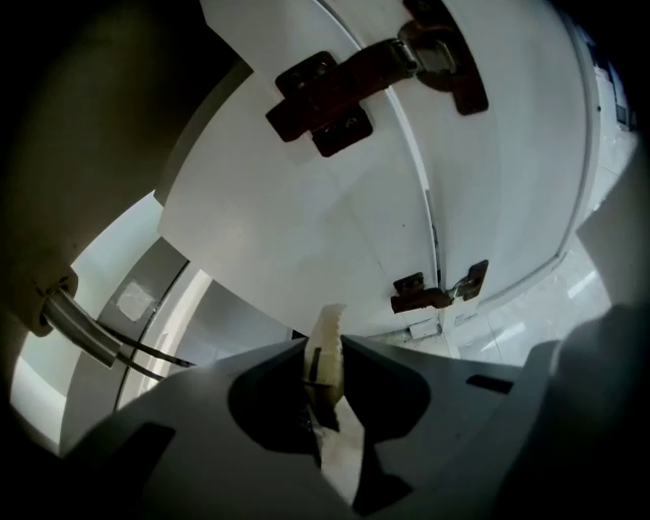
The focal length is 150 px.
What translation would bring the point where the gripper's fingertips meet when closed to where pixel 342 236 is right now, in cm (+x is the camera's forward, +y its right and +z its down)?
(0.1, 0.5, -7.1)

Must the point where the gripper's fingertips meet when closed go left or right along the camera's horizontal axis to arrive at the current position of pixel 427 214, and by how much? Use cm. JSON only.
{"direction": "right", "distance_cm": 6.1}

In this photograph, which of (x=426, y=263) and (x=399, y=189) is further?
(x=426, y=263)

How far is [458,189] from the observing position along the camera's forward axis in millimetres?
68

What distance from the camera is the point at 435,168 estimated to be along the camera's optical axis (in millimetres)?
63

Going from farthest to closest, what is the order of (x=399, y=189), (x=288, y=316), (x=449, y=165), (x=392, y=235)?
1. (x=288, y=316)
2. (x=392, y=235)
3. (x=399, y=189)
4. (x=449, y=165)

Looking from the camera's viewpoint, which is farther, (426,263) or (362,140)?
(426,263)

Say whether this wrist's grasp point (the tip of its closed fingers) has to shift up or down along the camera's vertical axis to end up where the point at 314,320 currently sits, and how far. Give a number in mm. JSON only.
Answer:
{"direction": "down", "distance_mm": 34}

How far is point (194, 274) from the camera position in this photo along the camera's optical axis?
0.331 meters

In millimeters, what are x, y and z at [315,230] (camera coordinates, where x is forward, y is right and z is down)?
(109, -7, -22)

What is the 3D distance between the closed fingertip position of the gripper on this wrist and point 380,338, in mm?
187

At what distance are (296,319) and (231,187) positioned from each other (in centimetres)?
18.7

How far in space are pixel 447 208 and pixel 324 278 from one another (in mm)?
113

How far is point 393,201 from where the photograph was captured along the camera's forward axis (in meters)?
0.089

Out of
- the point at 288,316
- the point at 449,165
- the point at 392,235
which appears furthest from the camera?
the point at 288,316

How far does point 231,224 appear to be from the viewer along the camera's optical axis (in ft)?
0.358

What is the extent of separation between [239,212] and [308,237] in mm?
55

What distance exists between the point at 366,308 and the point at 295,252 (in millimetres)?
114

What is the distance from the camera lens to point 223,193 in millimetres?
92

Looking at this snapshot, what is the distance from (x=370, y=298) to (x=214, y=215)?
0.169 metres

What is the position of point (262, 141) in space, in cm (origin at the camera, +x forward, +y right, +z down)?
(7.0, -3.5, -6.6)

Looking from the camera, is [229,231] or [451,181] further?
[229,231]

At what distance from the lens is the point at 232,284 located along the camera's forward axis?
6.50 inches

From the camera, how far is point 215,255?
0.438 ft

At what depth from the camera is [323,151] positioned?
7.2 centimetres

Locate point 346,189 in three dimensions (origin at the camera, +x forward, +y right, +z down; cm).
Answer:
(8.7, 1.3, -4.3)

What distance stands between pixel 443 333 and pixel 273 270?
27.5cm
